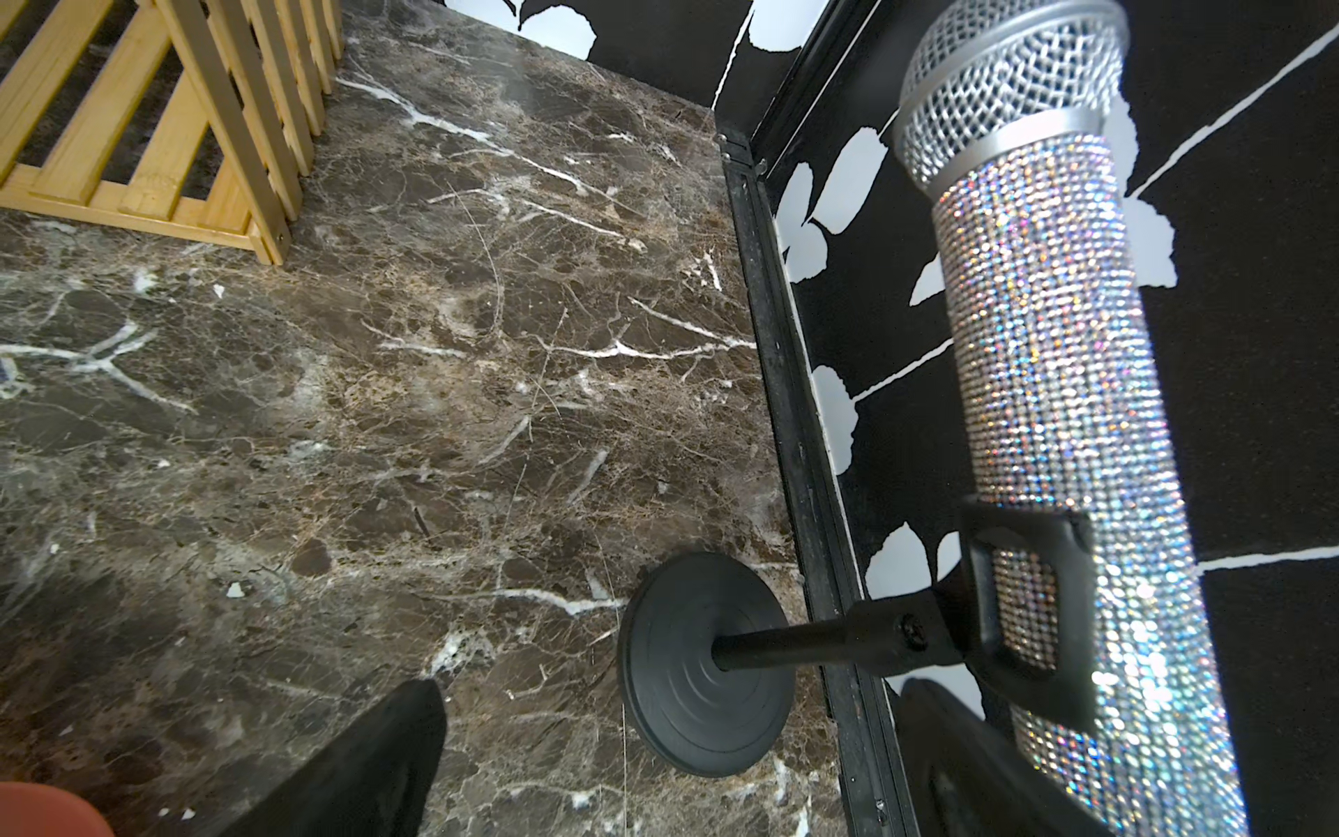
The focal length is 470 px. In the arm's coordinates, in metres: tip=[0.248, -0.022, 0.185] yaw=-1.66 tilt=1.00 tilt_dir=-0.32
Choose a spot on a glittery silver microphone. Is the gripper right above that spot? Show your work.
Glittery silver microphone: pixel (1011, 82)
Spot straight below the gripper: (545, 698)
Offset right in the picture ≈ 0.059 m
Offset up in the picture ≈ 0.121 m
Picture right, in the arm's axes = (cos(yaw), sin(yaw)) = (cos(-1.66), sin(-1.66)) = (-0.089, -0.996)
Picture up, in the arm's axes = (-sin(yaw), cos(yaw)) = (0.996, -0.089)
Move = offset right × picture right + offset up × picture up = 0.059 × (-0.089, -0.996) + 0.121 × (0.996, -0.089) = (0.115, -0.070) m
New position = tip + move = (0.248, -0.022) + (0.115, -0.070) = (0.363, -0.092) m
Length of the move = √(0.115² + (-0.070)²) = 0.135 m
Lined up (within 0.02 m)? 0.135 ≥ 0.02, so no
